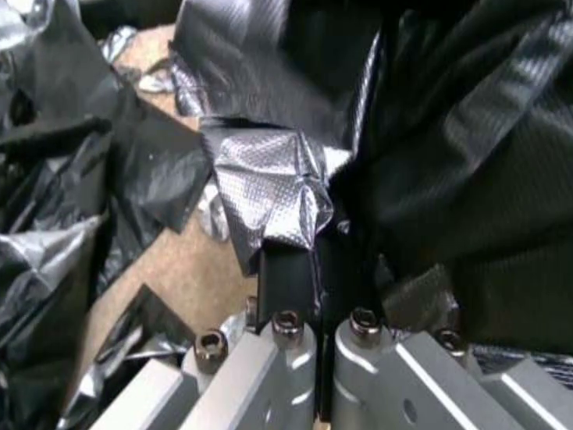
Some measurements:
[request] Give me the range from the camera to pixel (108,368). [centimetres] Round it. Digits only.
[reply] 27
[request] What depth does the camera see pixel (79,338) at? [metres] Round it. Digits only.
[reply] 0.34
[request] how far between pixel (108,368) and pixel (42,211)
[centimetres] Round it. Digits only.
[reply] 16
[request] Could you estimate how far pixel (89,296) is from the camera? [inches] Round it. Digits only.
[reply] 14
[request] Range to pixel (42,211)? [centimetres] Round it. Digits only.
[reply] 36
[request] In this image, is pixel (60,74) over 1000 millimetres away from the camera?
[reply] No
